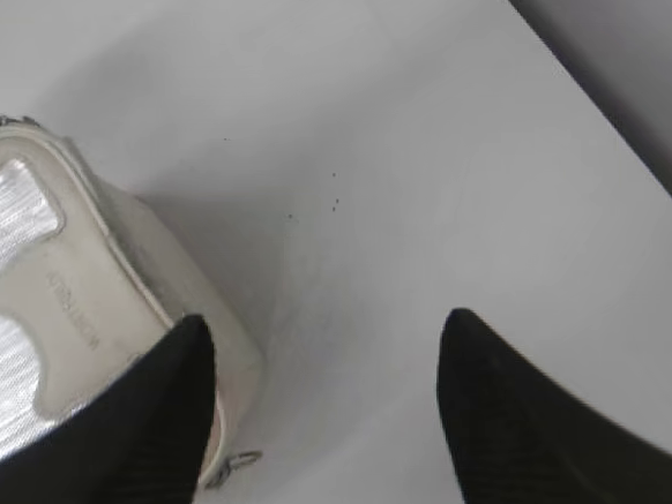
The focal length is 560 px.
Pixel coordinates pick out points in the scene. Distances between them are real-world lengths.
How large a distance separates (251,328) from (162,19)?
0.237 metres

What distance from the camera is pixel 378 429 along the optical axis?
36.1 centimetres

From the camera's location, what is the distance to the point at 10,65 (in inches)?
16.30

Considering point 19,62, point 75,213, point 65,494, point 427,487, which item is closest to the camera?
point 65,494

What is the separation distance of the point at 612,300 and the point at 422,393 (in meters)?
0.136

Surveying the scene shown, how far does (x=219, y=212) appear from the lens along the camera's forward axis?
15.35 inches

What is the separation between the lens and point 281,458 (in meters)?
0.360

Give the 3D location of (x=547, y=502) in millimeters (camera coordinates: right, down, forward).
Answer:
(25, 30, 68)

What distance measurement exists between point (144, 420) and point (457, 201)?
0.327 metres

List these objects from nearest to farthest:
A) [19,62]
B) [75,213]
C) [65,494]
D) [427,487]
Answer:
[65,494], [75,213], [427,487], [19,62]

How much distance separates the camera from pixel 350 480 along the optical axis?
0.356m

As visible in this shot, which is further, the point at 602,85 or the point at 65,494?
the point at 602,85

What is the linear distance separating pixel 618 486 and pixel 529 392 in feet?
0.077

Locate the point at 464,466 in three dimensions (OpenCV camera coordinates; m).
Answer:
(0.024, 0.039, 0.106)

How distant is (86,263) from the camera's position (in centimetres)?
24.5

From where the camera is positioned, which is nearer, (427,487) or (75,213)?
(75,213)

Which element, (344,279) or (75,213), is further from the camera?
(344,279)

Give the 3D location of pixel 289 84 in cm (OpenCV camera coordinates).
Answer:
(-3.3, -12.0, 40.3)

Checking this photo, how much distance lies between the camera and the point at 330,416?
36.3cm

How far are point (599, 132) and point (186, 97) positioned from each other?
288 mm

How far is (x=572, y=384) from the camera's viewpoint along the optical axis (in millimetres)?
361

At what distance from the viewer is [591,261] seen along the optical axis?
373 millimetres

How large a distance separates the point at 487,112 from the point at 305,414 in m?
0.238
